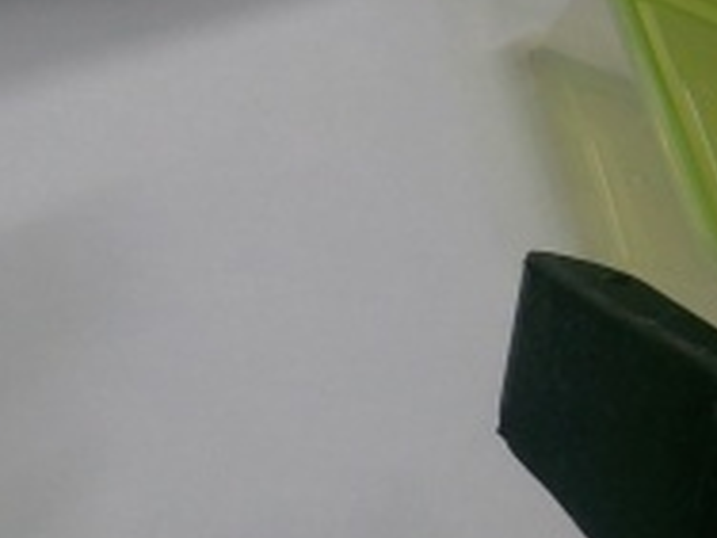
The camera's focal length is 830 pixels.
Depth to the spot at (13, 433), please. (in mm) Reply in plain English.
About 163 mm from the camera.

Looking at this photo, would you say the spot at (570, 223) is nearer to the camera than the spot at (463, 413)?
no

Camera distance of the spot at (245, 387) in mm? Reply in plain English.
It's roughly 206 mm from the lens.

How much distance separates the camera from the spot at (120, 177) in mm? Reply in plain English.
Depth: 211 mm.

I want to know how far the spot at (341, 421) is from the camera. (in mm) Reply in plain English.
About 220 mm from the camera.

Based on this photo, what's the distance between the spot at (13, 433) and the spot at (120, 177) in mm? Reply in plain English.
It comes to 77 mm.

